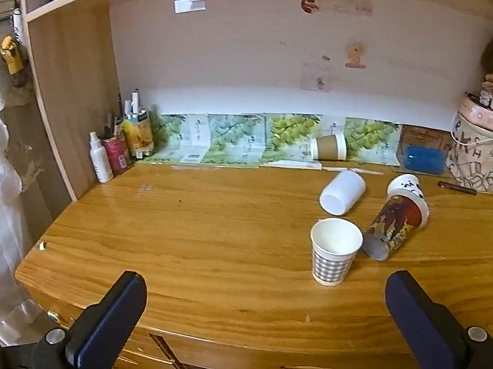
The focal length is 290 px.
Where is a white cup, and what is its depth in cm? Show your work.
Position in the image: (346, 188)
Edges: (330, 182), (354, 203)
Size in pixels = √((354 - 330)² + (203 - 182)²) = 32 px
Physical size ≈ 6.1 cm
Distance = focal length · physical size / size in pixels = 290 · 6.1 / 32 = 55.3 cm
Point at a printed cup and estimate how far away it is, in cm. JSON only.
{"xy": [336, 238], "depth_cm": 39.8}
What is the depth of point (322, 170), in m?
0.68
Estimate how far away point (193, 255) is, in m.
0.46
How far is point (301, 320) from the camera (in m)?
0.36
